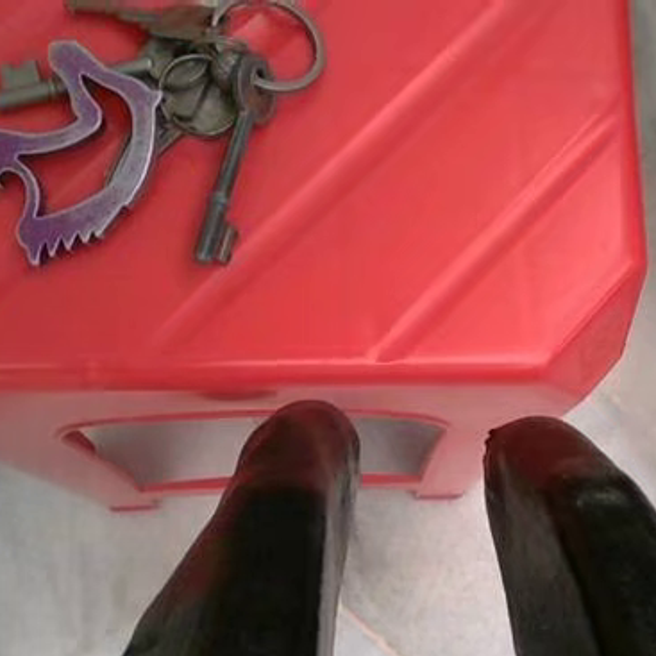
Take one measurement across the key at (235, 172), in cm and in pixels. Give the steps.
Actual size ≈ 6.4 cm
Endpoints: (217, 261), (260, 58)
Size in the image = √((260 − 217)² + (261 − 58)²) = 208 px
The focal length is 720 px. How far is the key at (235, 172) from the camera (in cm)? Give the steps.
Distance = focal length × actual size ÷ size in the image = 720 × 6.4 ÷ 208 = 22.2 cm
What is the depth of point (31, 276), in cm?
20.8
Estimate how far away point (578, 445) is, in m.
0.109
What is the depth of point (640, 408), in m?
0.682
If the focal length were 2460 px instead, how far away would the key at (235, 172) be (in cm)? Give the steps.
Distance = focal length × actual size ÷ size in the image = 2460 × 6.4 ÷ 208 = 75.7 cm
